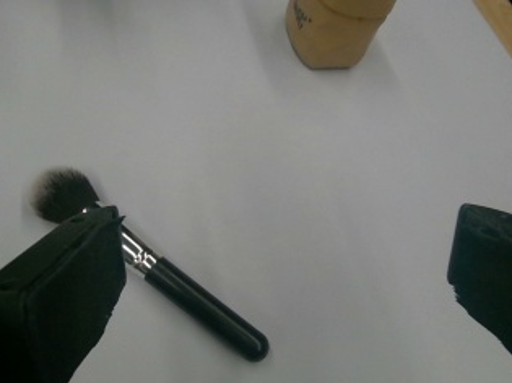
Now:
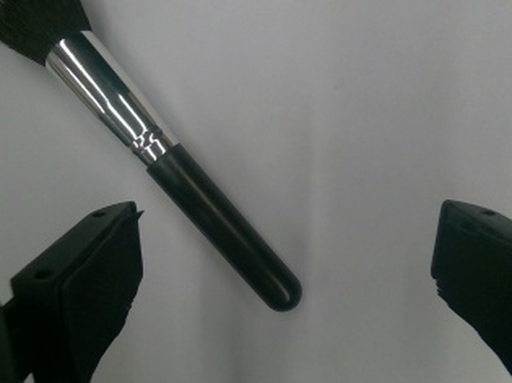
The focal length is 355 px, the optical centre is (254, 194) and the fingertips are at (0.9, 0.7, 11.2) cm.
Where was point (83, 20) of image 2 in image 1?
[94, 196]
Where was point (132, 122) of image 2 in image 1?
[132, 247]
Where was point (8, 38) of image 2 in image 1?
[51, 211]
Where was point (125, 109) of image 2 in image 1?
[127, 240]
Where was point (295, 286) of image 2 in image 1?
[263, 340]
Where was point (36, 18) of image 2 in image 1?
[69, 198]
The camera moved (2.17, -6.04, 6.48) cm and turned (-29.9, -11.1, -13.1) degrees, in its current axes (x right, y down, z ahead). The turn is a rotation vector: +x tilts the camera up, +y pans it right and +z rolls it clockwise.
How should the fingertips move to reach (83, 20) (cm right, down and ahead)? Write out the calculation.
Same point in image 1: (94, 196)
Lens distortion: small
With the camera's turn undone = (94, 196) rotated by (29.9, 11.1, 13.1) degrees = (179, -34)
Parallax in x = 179 - 83 = 96 px
Pixels from centre = 179 - 254 = -75 px
Depth = (focal length · move right - pixels from centre · move ahead) / parallax = (355 · 2.17 - (-75) · 6.48) / 96 = (770.35 - (-486)) / 96 = 1256.35 / 96 = 13.1 cm
Right of the camera = (x - centre x) · depth / focal length = (83 - 254) · 13.1 / 355 = -6.3 cm
Down from the camera = (y - centre y) · depth / focal length = (20 - 194) · 13.1 / 355 = -6.4 cm
Offset = (right, down, depth) - fingertips = (-6.3, -6.4, 13.1) - (0.9, 0.7, 11.2) = (-7.2, -7.1, 1.9) cm
Would the fingertips close on that exact spot? no
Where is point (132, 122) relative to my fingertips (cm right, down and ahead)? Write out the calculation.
Same point in image 1: (132, 247)
Lens distortion: small
With the camera's turn undone = (132, 247) rotated by (29.9, 11.1, 13.1) degrees = (212, 35)
Parallax in y = 35 - 122 = -87 px
Pixels from centre = 35 - 194 = -159 px
Depth = (focal length · move down - pixels from centre · move ahead) / parallax = (355 · (-6.04) - (-159) · 6.48) / (-87) = (-2144.2 - (-1030.32)) / (-87) = -1113.88 / (-87) = 12.8 cm
Right of the camera = (x - centre x) · depth / focal length = (132 - 254) · 12.8 / 355 = -4.4 cm
Down from the camera = (y - centre y) · depth / focal length = (122 - 194) · 12.8 / 355 = -2.6 cm
Offset = (right, down, depth) - fingertips = (-4.4, -2.6, 12.8) - (0.9, 0.7, 11.2) = (-5.3, -3.3, 1.6) cm
Would the fingertips close on that exact spot? no
